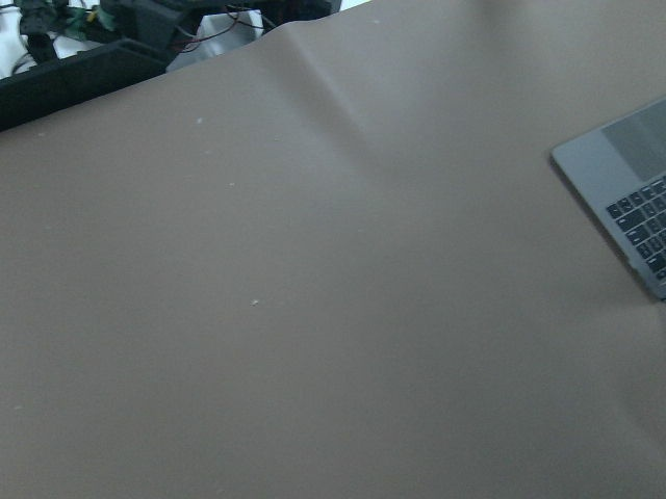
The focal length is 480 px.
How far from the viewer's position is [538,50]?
0.641m

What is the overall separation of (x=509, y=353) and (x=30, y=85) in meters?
0.549

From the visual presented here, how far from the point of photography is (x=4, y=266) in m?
0.454

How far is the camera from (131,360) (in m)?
0.437

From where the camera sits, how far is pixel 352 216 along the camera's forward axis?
1.700 feet

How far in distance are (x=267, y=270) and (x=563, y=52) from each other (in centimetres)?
49.7

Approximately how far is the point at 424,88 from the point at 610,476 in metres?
0.460

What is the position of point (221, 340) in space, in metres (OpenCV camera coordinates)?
(-0.105, 0.083, 0.454)

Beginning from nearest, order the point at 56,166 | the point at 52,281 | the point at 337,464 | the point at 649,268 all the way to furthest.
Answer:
the point at 337,464, the point at 52,281, the point at 56,166, the point at 649,268

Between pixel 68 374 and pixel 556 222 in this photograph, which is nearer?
pixel 68 374

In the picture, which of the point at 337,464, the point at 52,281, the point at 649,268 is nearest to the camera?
the point at 337,464

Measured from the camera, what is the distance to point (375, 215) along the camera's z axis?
20.55 inches

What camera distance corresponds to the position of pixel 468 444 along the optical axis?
17.57 inches

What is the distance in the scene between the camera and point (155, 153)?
0.519m

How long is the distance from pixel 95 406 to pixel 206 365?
99 millimetres

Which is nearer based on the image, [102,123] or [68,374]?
[68,374]

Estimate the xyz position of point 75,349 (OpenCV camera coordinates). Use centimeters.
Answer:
(-23.2, 8.8, 43.5)

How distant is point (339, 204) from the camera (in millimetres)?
522

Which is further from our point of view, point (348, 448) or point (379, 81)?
point (379, 81)

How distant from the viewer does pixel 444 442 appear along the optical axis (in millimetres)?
444

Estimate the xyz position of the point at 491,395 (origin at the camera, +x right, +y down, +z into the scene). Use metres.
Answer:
(0.152, 0.138, 0.465)

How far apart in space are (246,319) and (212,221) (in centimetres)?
10.9

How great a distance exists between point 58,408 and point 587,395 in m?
0.491
